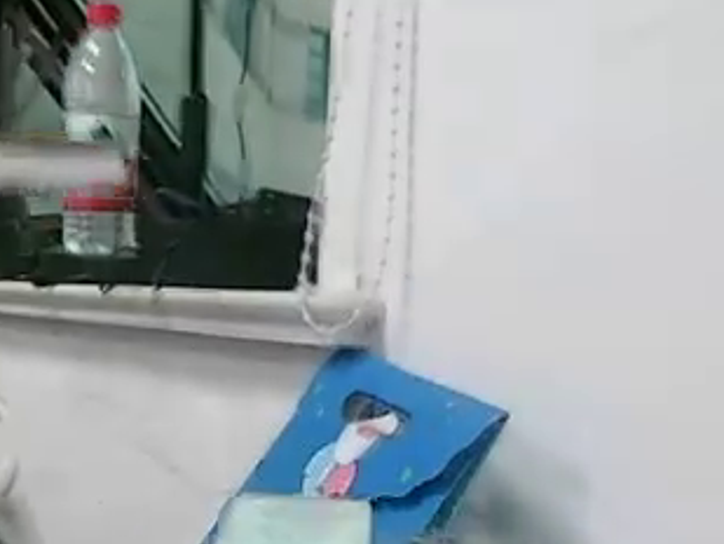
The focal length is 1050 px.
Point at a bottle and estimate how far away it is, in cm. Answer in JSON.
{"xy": [104, 102], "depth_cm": 98.2}
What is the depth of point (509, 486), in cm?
57.1
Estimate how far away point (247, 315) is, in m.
0.69
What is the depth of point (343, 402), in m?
0.61
